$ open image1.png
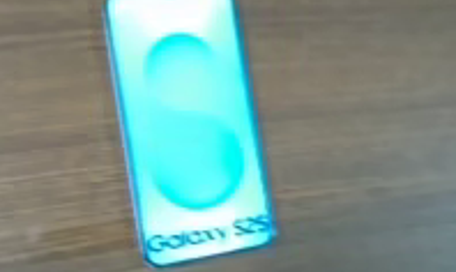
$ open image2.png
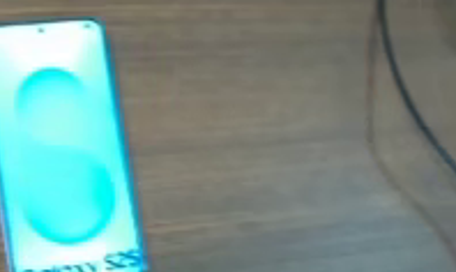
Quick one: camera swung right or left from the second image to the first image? Left
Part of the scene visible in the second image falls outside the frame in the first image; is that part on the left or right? Right
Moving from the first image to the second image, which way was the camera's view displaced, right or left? Right
